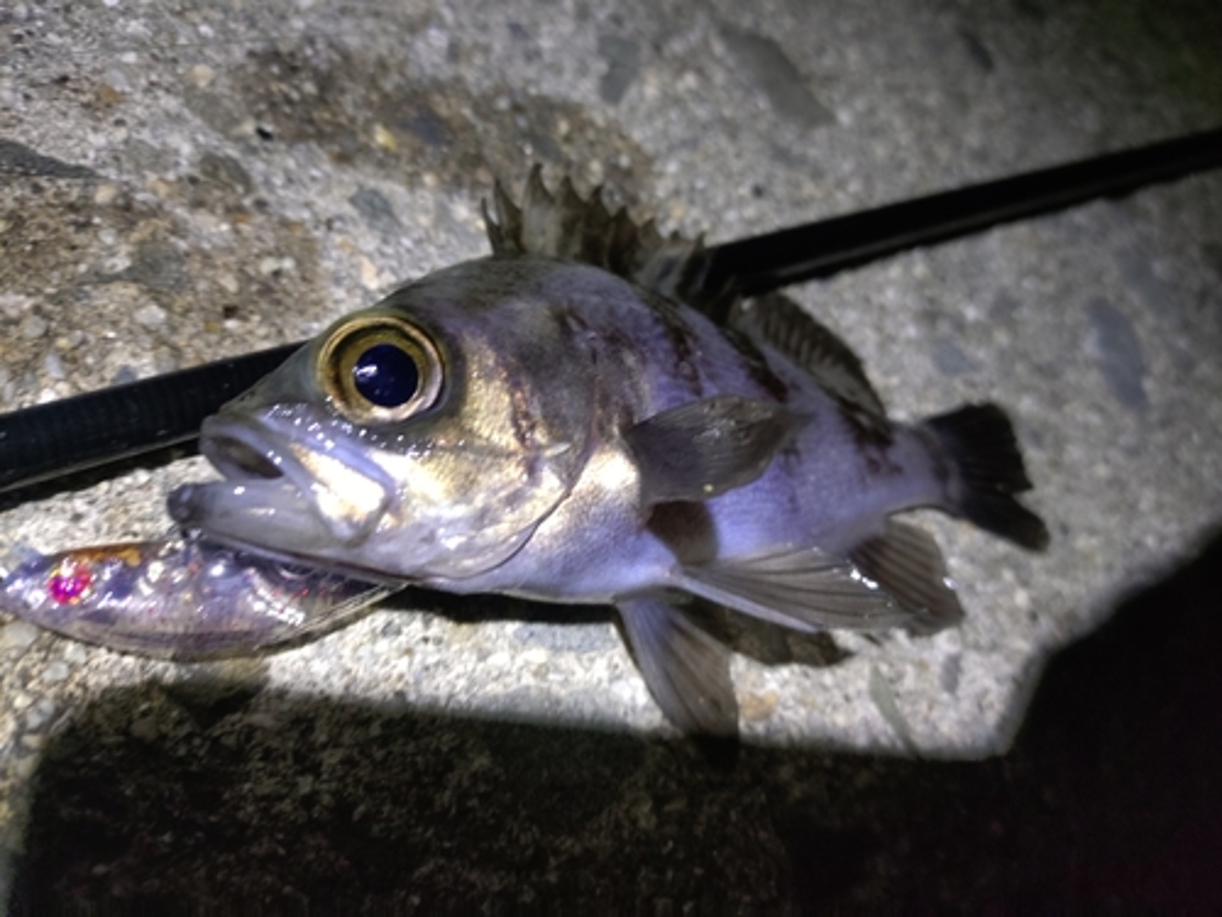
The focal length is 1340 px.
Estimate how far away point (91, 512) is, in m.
0.197
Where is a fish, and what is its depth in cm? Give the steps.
Position in the image: (607, 448)
Endpoints: (211, 419), (1047, 529)
Apparent size = sqrt((1047 - 211)^2 + (529 - 419)^2) = 843 px
Physical size ≈ 11.5 cm
Distance = focal length * physical size / apparent size = 1340 * 11.5 / 843 = 18.3 cm
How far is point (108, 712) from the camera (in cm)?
18.8
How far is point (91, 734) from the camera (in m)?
0.186
